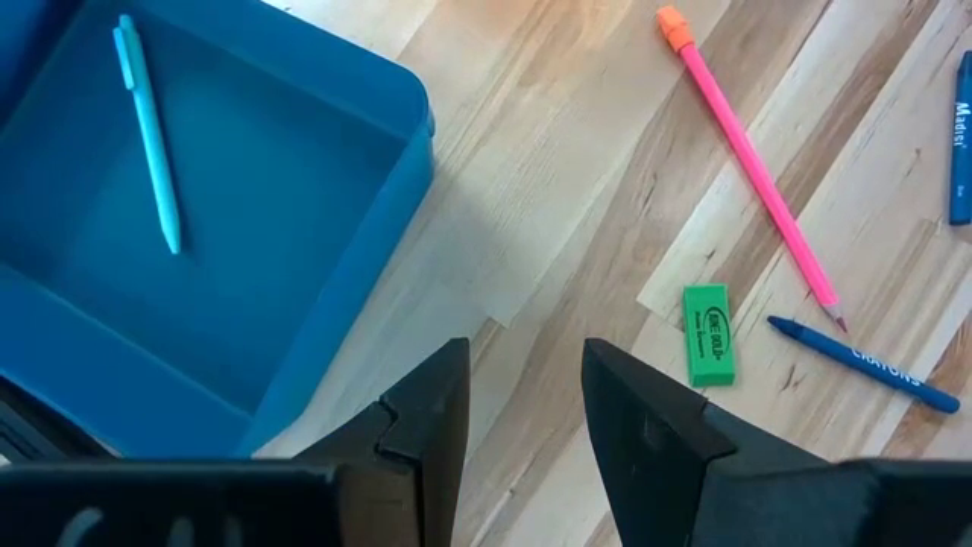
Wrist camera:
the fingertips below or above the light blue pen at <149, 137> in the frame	below
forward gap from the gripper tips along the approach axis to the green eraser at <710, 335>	11.5 centimeters
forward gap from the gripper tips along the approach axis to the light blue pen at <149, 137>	17.6 centimeters
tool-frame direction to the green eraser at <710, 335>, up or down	down
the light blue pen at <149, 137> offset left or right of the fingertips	19.4 centimeters to the left
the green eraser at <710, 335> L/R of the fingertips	right
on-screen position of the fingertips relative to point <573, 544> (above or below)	above
